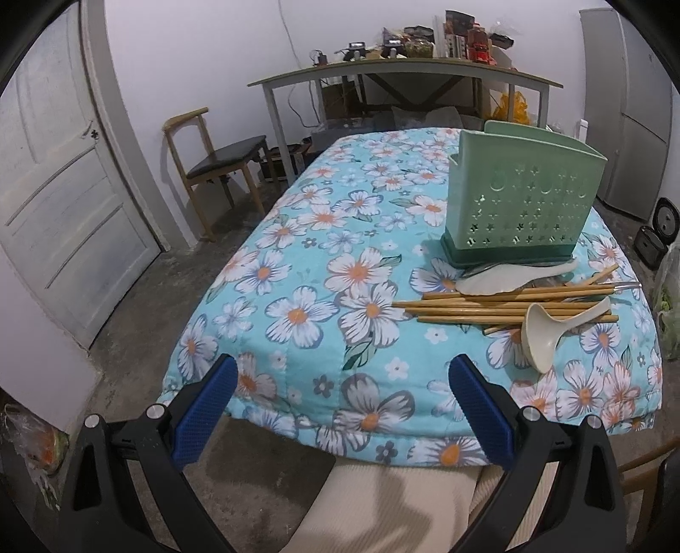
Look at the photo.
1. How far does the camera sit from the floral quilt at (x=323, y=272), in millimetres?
268
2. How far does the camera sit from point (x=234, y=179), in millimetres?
1464
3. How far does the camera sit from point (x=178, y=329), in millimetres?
896
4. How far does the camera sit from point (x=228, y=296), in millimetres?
262
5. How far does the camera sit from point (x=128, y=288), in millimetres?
1131
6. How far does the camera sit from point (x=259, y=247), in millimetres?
315
